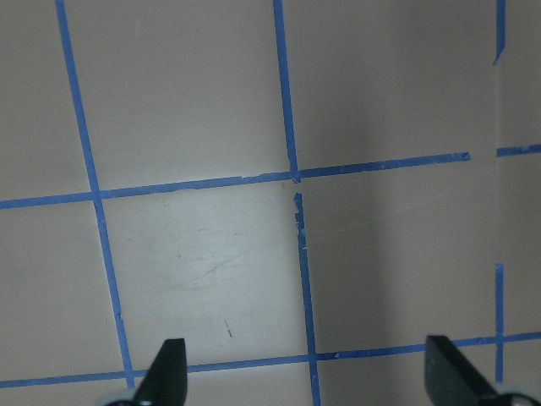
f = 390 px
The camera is four hundred sixty-one millimetres above the work surface.
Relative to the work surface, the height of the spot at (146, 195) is zero millimetres.
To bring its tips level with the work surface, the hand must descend three hundred fourteen millimetres.
